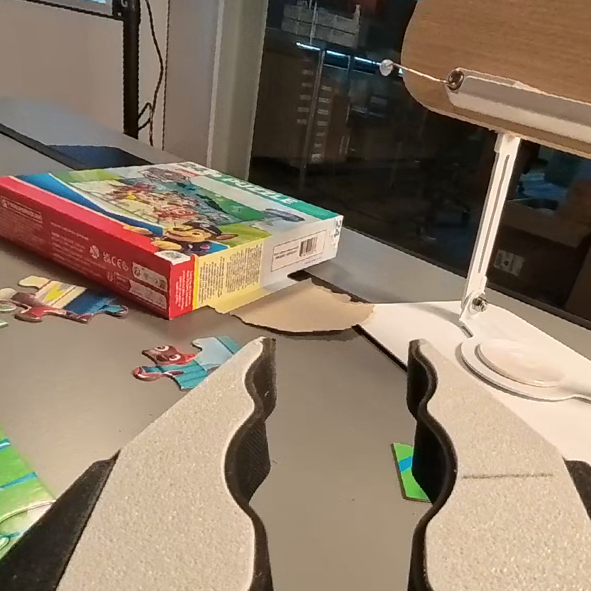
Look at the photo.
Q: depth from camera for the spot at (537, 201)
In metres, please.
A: Roughly 3.35 m.
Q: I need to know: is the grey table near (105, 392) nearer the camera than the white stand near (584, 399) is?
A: yes
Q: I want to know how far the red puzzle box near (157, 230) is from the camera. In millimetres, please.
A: The camera is 410 mm from the red puzzle box near (157, 230).
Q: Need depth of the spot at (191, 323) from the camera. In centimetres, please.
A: Depth: 38 cm.
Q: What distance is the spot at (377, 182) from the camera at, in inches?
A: It's 176 in away.
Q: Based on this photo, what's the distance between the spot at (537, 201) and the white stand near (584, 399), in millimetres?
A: Looks like 3283 mm.
